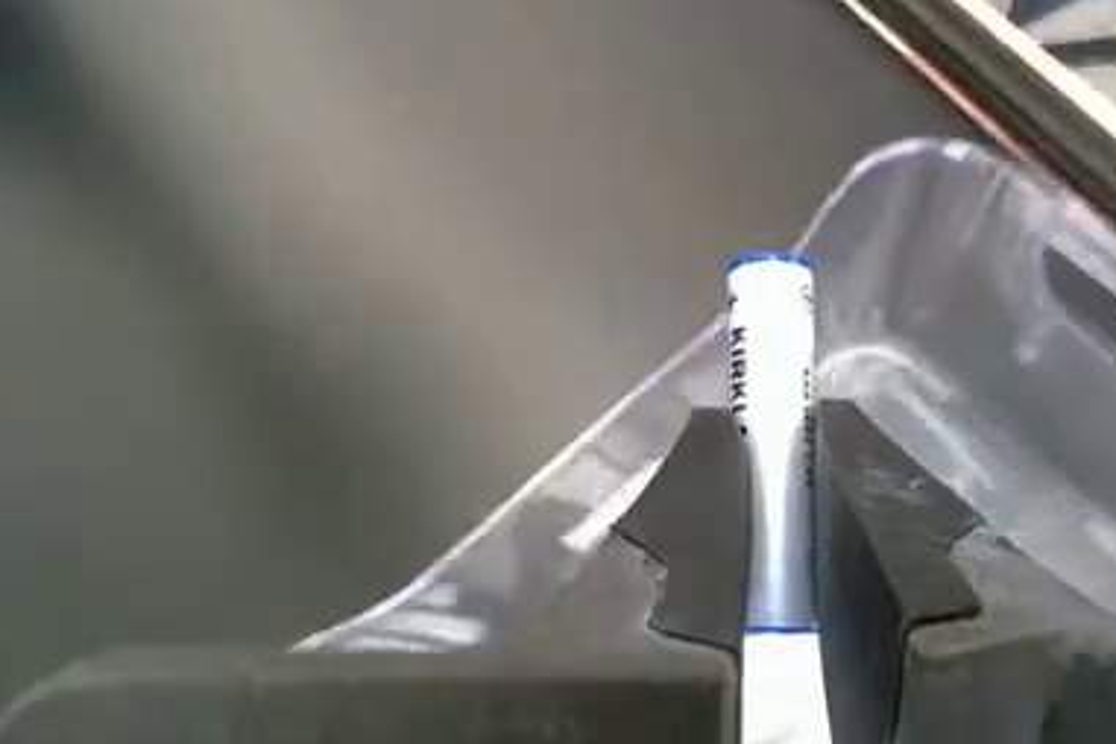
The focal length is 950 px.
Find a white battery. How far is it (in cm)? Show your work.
Position in the image: (771, 276)
Edges: (771, 253), (771, 628)
Apparent size = 628 - 253 = 375 px
Physical size ≈ 4.3 cm
Distance from the camera = focal length · physical size / apparent size = 950 · 4.3 / 375 = 10.9 cm
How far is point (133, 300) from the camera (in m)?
0.38
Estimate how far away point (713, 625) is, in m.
0.06
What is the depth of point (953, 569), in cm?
6.9
